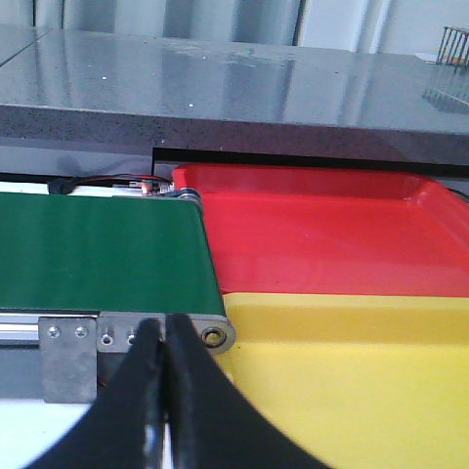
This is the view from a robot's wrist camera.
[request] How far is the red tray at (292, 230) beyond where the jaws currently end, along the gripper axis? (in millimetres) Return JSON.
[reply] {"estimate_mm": 393}
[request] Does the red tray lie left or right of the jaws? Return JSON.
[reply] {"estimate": "right"}
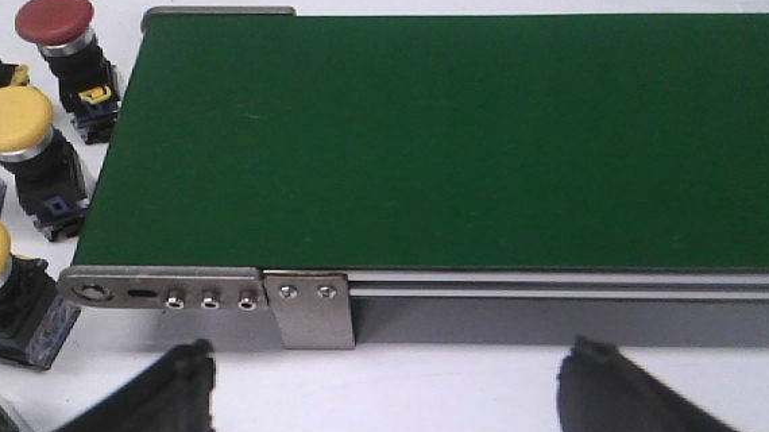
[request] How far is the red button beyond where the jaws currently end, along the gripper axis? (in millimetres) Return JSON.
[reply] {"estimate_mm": 257}
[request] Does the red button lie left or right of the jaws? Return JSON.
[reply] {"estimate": "left"}
